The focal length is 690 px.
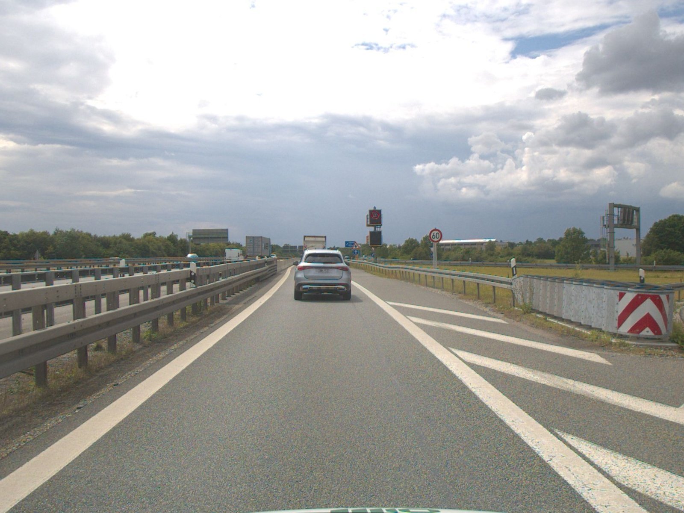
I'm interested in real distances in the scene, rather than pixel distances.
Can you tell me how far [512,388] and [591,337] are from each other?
5.20 meters

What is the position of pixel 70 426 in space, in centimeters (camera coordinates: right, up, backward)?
(-245, -147, -627)

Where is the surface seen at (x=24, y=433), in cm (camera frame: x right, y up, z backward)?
(-278, -148, -609)

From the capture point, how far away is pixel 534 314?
17593 mm

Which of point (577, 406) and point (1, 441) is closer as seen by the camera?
point (1, 441)

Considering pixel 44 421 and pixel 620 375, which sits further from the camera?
pixel 620 375

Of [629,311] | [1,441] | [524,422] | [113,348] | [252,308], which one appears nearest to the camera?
[1,441]

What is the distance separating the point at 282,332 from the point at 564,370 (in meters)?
6.15

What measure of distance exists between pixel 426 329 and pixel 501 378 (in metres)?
5.78

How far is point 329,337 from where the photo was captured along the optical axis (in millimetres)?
12865

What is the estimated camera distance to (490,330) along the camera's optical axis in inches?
557

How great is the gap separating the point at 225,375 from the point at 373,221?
67973 mm

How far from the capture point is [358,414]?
6.72 meters

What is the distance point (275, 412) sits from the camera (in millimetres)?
6711

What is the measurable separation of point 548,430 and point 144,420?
3634mm

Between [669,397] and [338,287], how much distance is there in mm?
14398

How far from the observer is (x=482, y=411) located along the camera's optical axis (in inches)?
267

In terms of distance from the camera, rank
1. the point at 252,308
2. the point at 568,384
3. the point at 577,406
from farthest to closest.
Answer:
1. the point at 252,308
2. the point at 568,384
3. the point at 577,406

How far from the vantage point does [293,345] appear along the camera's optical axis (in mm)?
11958

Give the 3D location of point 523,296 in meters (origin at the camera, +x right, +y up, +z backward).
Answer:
(4.70, -0.99, -17.82)

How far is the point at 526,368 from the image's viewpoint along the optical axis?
935 cm

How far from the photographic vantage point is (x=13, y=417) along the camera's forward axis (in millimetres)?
6689

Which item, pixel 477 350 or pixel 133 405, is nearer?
pixel 133 405
